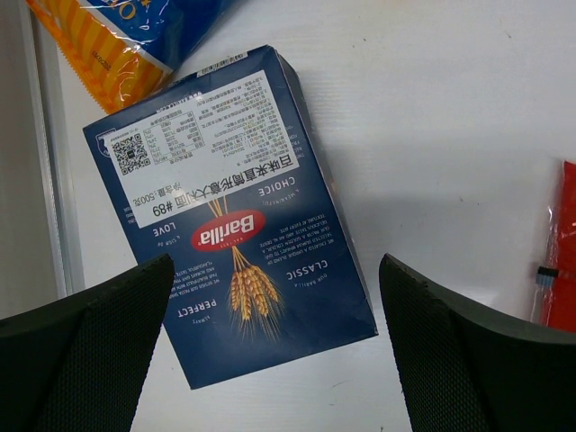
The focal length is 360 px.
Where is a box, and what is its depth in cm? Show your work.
Pixel: (217, 177)
Edges: (182, 79), (278, 363)
Size in pixels = sqrt((278 - 182)**2 + (363 - 79)**2) = 300 px
Actual size ~ 19.5 cm
Depth = focal length * actual size / size in pixels = 360 * 19.5 / 300 = 23.4 cm
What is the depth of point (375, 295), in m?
0.299
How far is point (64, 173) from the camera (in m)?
0.332
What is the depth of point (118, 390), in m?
0.104
